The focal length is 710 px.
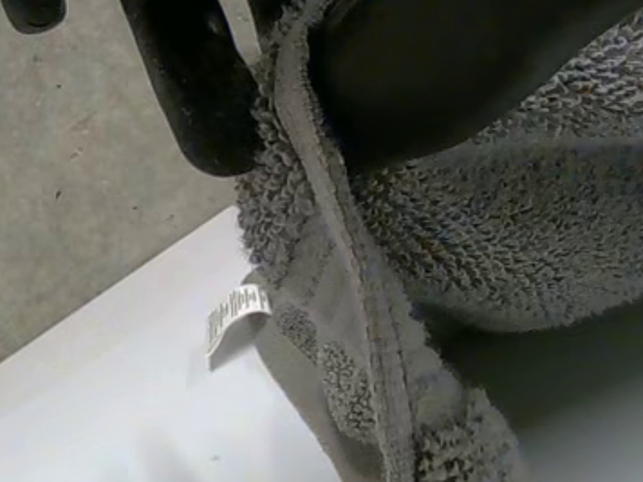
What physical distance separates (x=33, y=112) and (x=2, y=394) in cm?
24.5

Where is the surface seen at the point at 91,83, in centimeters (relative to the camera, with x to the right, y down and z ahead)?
(-20.9, -14.3, 62.4)

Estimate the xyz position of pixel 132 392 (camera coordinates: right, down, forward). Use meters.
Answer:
(-0.115, 0.093, 0.424)

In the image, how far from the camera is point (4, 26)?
58.4 cm

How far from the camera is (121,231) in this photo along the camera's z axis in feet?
2.140

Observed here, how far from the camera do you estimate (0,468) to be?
1.366ft

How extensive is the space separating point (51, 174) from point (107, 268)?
0.331 feet

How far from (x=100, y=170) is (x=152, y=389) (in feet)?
0.947

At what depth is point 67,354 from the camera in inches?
21.49

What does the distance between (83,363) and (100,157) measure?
21.3cm

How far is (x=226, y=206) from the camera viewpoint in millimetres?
694

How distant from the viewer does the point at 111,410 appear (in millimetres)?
417

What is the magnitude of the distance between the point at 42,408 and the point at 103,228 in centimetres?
21.8

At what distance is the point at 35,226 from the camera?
0.617 m

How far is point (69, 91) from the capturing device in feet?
2.021

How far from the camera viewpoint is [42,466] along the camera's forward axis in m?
0.392

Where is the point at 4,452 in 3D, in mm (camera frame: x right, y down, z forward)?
(-202, 135, 435)
